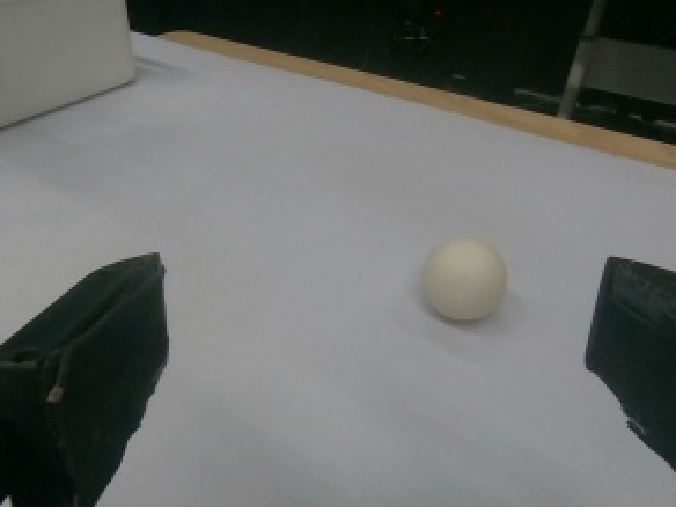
The spot at pixel (269, 112) closer than the ball near (464, 278)? Return a boolean.
Answer:
false
Which one is closer to the lens, the spot at pixel (452, 452) or the spot at pixel (362, 278), in this image?
Answer:
the spot at pixel (452, 452)
I'm trying to figure out if the spot at pixel (547, 339) or the spot at pixel (512, 260) is closer to the camera. Which?
Answer:
the spot at pixel (547, 339)
